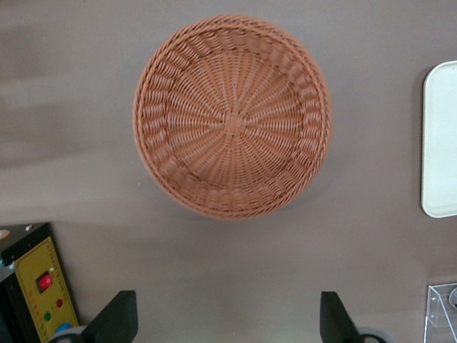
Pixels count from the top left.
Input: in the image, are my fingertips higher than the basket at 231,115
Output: No
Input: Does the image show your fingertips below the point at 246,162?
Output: Yes
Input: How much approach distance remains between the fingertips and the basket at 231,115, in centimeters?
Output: Approx. 35.3 centimeters
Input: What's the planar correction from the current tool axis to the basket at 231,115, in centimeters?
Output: 2.2 centimeters to the left; 12.3 centimeters up
